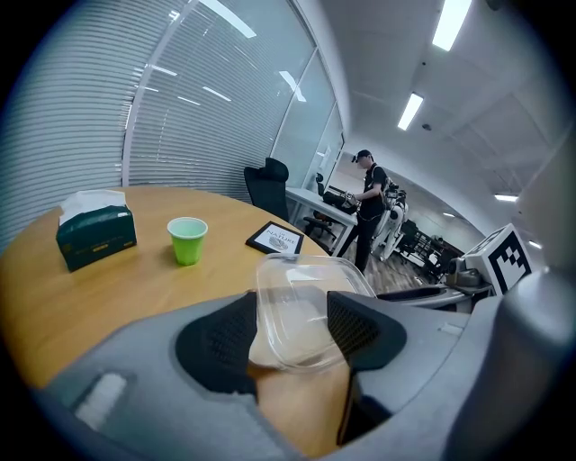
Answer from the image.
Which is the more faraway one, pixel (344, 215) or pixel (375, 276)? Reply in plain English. I'd go with pixel (375, 276).
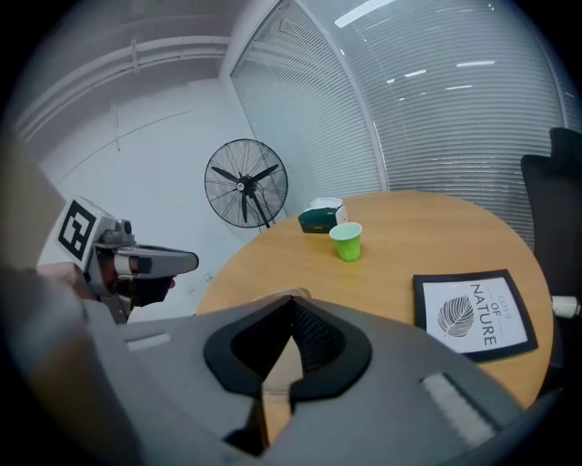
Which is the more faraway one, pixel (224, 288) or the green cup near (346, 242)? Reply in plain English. I'd go with pixel (224, 288).
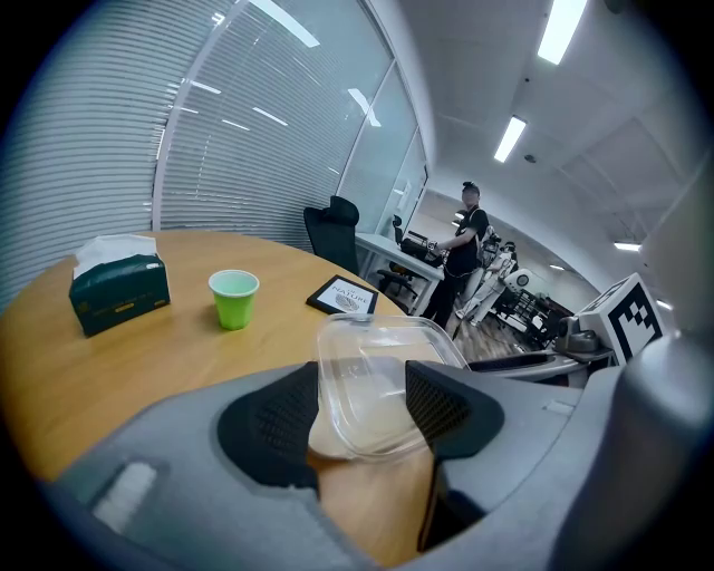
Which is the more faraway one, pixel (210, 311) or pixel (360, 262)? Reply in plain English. I'd go with pixel (360, 262).
